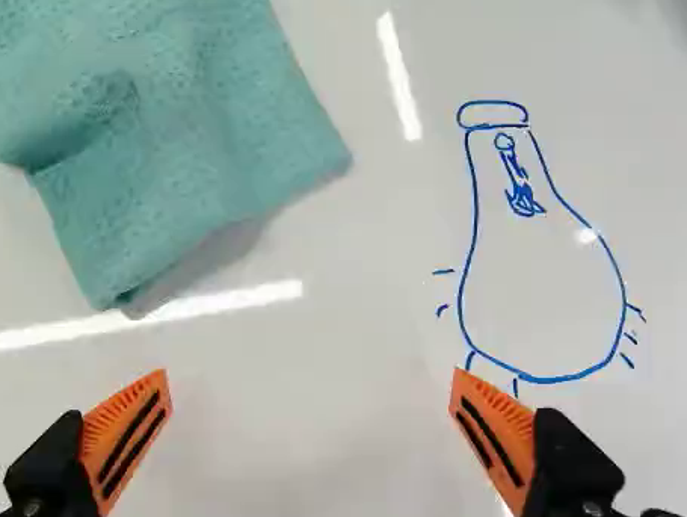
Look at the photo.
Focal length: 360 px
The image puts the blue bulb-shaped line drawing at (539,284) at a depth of 21 centimetres.
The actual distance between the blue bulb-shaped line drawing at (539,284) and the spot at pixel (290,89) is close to 18 centimetres.
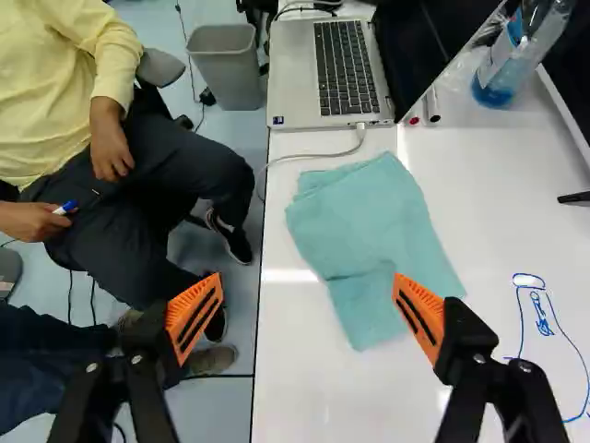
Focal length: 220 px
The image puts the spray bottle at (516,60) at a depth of 33 centimetres.
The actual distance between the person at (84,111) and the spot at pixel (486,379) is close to 82 centimetres.
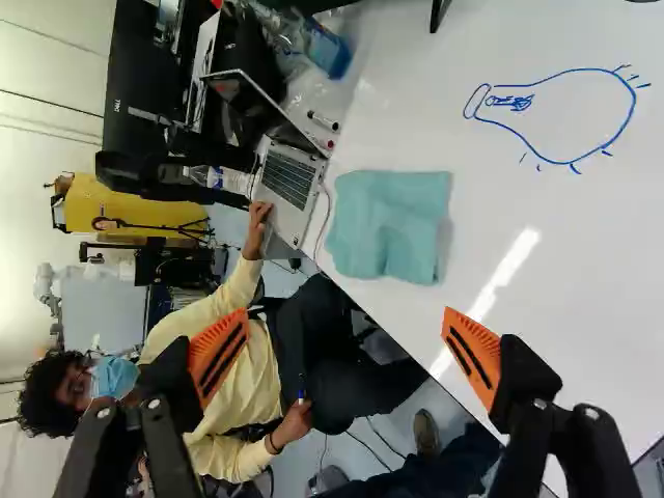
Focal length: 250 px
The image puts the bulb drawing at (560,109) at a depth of 26 centimetres.
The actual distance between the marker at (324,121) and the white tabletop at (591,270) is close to 52 centimetres.
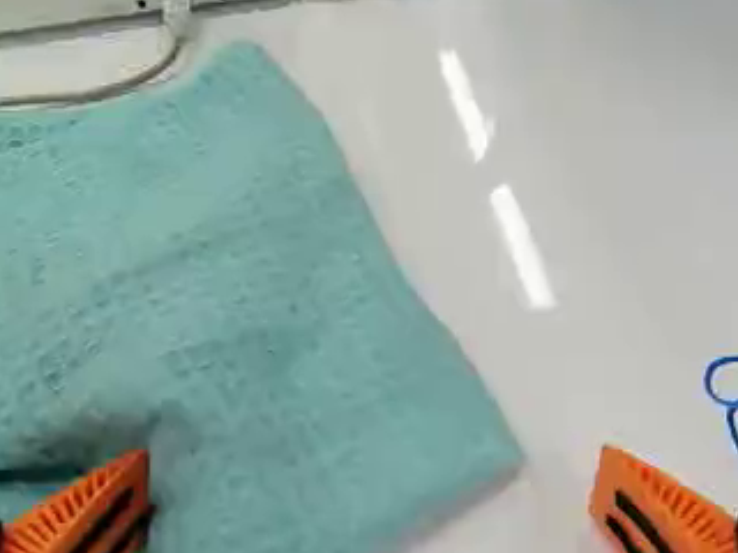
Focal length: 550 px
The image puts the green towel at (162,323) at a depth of 18 centimetres.
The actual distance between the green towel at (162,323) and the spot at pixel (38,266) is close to 6 centimetres.
